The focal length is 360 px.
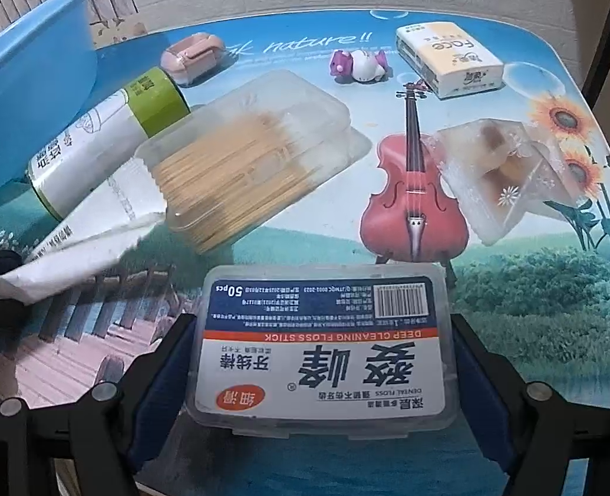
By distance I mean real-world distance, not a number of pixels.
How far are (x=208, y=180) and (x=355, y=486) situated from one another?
14.2cm

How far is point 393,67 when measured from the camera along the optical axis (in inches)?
8.38

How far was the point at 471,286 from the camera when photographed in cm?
13.0

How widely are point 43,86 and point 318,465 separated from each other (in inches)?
11.10

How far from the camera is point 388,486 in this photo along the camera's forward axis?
0.10 metres

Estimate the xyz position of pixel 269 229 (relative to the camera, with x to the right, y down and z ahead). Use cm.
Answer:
(-1.6, -0.8, 15.8)

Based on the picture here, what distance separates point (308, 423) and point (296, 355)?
20 mm

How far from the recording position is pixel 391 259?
14.1cm

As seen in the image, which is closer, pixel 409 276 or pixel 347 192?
pixel 409 276

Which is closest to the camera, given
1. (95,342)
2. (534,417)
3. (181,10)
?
(534,417)

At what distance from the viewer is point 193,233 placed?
6.23 inches

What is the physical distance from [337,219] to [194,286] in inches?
2.67

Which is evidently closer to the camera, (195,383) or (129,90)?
(195,383)

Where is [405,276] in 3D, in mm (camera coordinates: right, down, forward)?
(31, 9, 109)

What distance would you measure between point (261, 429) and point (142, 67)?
314 millimetres

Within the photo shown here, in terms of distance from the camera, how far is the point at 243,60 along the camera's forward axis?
24.5cm

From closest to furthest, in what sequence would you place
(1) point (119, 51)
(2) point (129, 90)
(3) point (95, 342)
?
(3) point (95, 342), (2) point (129, 90), (1) point (119, 51)

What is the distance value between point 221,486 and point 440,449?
0.08 metres

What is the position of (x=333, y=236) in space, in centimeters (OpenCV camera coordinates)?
(1.2, -0.5, 15.1)

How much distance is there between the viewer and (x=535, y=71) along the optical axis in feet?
0.65

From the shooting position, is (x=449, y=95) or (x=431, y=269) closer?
(x=431, y=269)

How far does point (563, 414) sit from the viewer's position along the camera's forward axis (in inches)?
2.34

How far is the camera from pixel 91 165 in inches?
6.12
